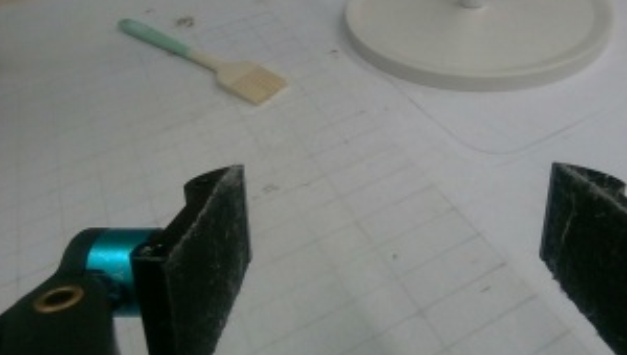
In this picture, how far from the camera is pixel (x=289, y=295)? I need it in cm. Around 21.3 cm.
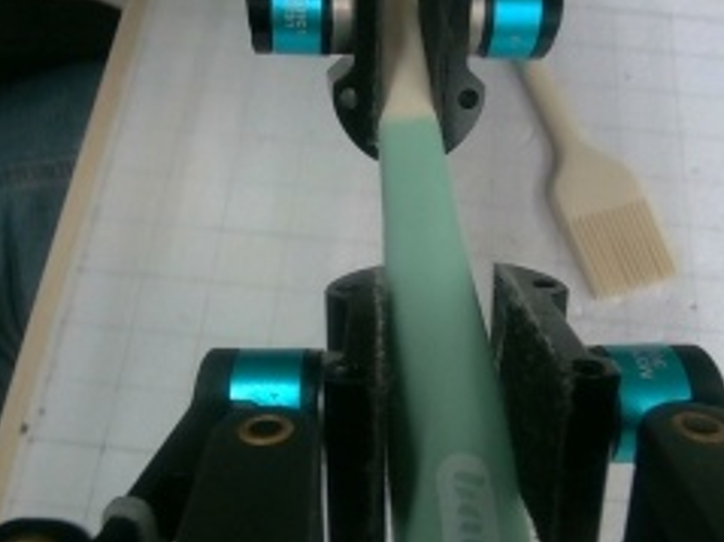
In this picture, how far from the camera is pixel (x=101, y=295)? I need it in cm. Around 22.8 cm.
